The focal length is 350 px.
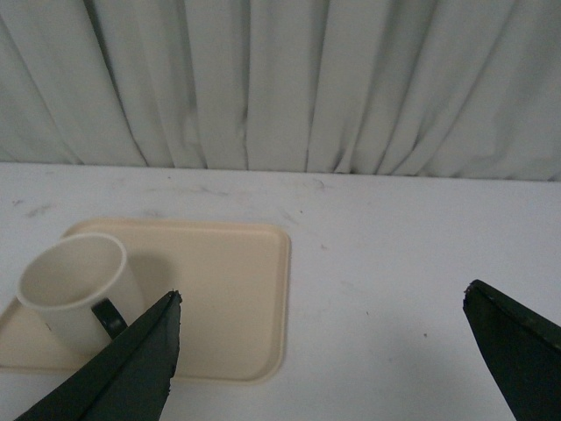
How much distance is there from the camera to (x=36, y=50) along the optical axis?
0.440 m

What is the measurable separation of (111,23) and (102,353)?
487 mm

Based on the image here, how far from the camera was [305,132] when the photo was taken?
0.540 m

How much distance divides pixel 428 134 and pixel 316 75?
18.9 centimetres

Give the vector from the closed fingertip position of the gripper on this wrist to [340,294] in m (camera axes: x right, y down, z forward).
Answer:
(0.063, 0.072, 0.316)

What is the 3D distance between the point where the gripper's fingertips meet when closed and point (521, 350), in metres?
0.052

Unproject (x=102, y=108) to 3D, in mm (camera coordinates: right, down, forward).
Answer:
(-264, -157, 511)

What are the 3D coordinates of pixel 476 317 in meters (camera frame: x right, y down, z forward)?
(0.053, 0.028, 0.095)

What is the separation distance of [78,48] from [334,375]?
1.630 ft

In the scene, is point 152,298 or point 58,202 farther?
point 58,202

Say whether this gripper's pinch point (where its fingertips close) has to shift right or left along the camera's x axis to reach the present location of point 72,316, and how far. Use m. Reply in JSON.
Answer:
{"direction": "left", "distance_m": 0.186}

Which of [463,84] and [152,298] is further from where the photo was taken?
[463,84]

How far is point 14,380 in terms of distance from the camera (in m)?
0.330

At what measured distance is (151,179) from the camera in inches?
23.13

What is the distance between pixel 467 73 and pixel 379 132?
137 mm

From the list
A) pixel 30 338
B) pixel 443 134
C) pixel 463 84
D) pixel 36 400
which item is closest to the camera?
pixel 36 400

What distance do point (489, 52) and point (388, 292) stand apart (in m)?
0.326

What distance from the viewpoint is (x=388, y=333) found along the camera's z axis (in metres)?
0.378

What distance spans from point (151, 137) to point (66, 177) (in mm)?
170

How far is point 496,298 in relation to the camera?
87mm

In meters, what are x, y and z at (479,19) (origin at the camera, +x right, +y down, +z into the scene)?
(0.231, -0.226, 0.401)

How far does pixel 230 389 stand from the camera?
328mm

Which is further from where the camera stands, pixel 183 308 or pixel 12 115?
pixel 12 115

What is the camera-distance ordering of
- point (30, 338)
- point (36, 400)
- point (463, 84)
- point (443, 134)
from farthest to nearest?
point (443, 134), point (463, 84), point (30, 338), point (36, 400)

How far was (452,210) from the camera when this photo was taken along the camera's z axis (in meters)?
0.540

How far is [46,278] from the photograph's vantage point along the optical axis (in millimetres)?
341

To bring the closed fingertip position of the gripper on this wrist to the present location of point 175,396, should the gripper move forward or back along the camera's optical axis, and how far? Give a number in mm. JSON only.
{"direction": "forward", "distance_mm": 222}
